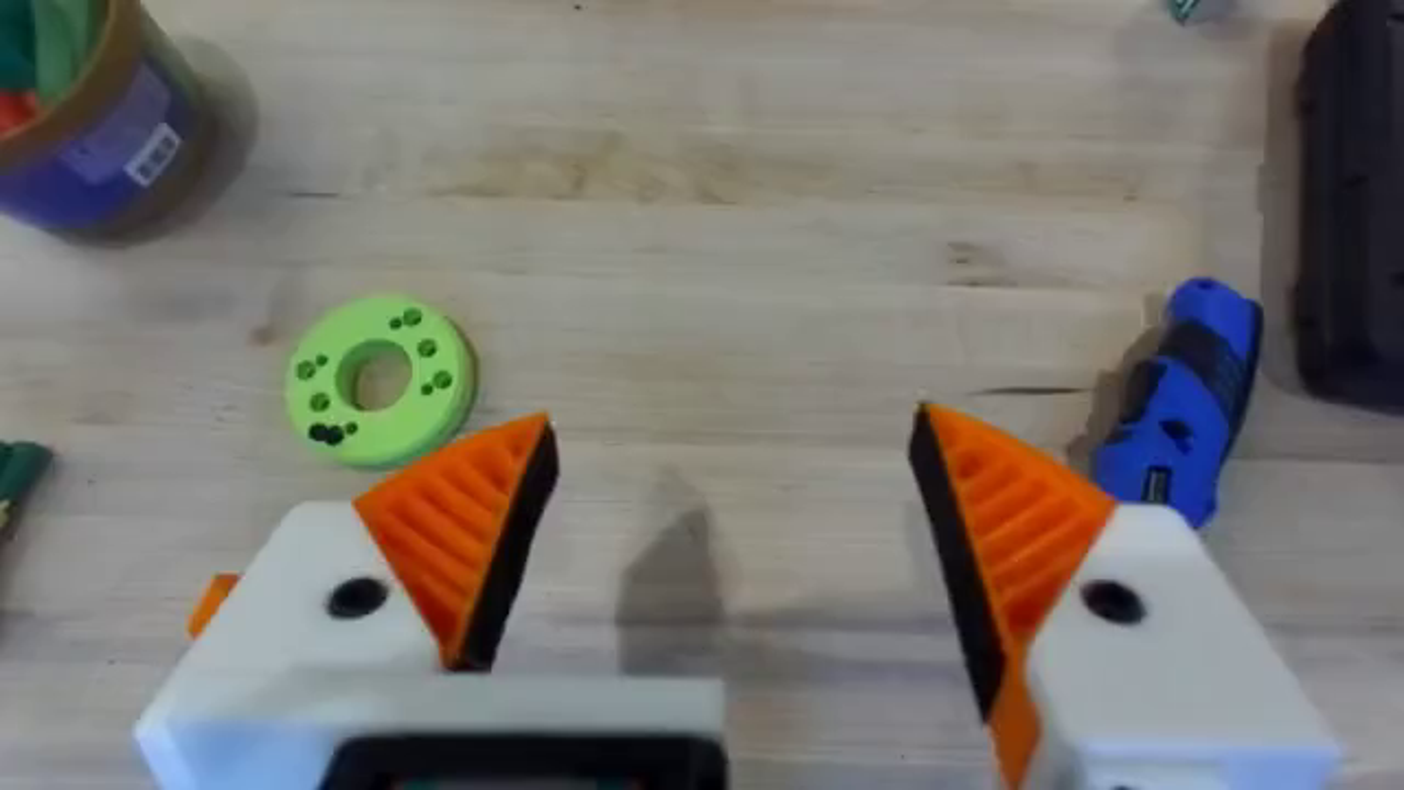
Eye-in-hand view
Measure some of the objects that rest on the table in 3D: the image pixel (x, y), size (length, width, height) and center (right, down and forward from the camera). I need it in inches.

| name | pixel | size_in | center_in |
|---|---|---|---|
| blue cordless screwdriver | [1183, 409] | [4.8, 2.1, 1.7] | [9.1, 0.2, 15.4] |
| green plastic ring | [439, 396] | [3.6, 3.4, 0.8] | [-6.3, -0.2, 16.2] |

